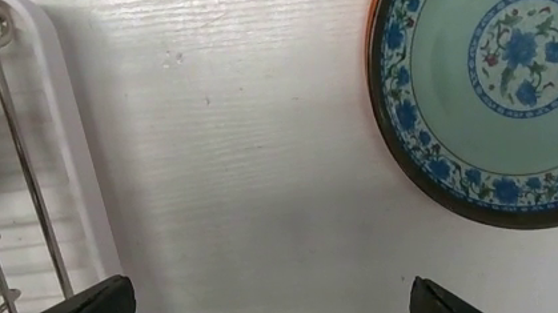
Compared with the jaws, is the blue-patterned plate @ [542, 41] on the left or the right? Use a full sentence.
=> To grasp the blue-patterned plate, the jaws have to slide right.
Determine if the end effector, advanced 20 cm along its pointing direction, would still be short of the blue-patterned plate. Reply YES or NO.
=> NO
